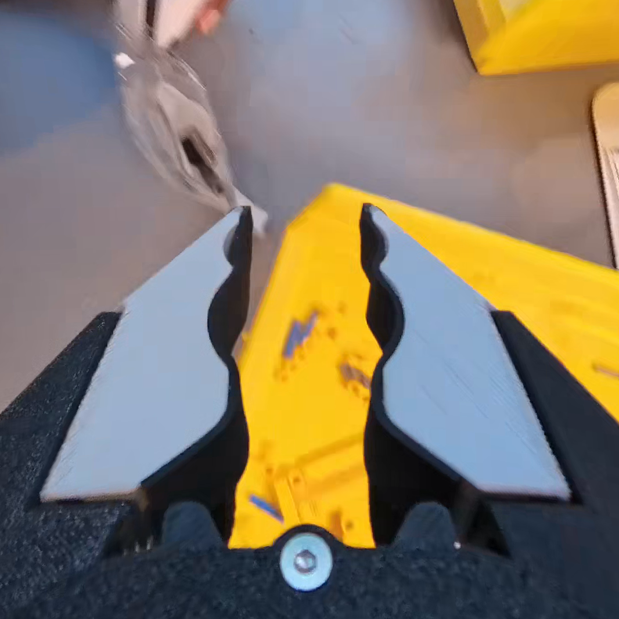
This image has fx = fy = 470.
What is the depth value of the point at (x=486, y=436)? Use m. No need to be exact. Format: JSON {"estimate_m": 0.07}
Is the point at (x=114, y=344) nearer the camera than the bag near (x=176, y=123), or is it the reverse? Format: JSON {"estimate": "point at (x=114, y=344)"}
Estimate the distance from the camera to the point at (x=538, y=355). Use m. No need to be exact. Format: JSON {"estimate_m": 0.08}
